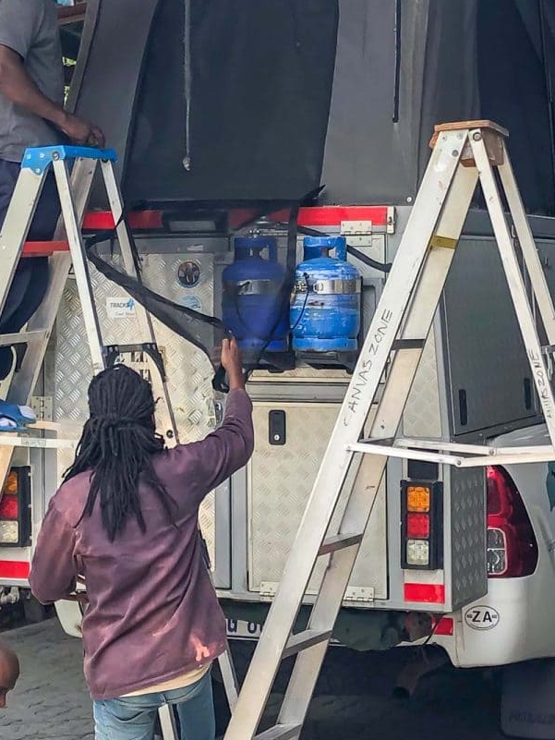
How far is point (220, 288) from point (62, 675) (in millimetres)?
3277

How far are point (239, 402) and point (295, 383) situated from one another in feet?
3.72

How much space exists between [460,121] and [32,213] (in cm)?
144

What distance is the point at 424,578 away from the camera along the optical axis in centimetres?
548

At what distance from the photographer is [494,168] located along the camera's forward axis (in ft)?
15.4

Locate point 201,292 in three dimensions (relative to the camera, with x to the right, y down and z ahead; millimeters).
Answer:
(-276, -283, 5812)

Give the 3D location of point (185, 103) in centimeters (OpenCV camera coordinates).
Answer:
(-35, -101, 603)

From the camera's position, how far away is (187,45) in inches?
228

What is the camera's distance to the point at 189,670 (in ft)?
14.5

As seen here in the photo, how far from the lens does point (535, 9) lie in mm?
6689

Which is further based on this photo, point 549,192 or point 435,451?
point 549,192

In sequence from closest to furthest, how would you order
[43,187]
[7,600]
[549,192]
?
[43,187] < [549,192] < [7,600]

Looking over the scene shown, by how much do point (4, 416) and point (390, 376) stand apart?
1321 mm

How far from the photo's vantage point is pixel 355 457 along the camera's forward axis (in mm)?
4824

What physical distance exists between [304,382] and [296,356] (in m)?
0.49

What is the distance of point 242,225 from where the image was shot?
570cm

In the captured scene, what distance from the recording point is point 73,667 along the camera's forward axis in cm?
847

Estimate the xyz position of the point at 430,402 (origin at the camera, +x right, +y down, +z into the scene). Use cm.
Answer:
(53, 11, 552)

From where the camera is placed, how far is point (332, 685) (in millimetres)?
7970

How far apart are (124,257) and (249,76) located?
98 centimetres

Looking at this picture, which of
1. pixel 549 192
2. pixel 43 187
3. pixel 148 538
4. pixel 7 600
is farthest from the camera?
pixel 7 600

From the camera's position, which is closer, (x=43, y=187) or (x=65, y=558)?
(x=65, y=558)

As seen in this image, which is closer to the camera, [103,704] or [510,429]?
[103,704]
